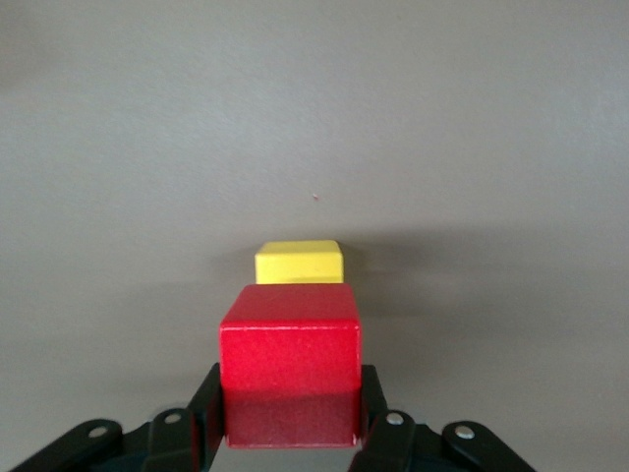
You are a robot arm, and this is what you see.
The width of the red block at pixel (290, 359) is 50 millimeters.
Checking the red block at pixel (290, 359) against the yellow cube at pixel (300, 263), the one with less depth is the red block.
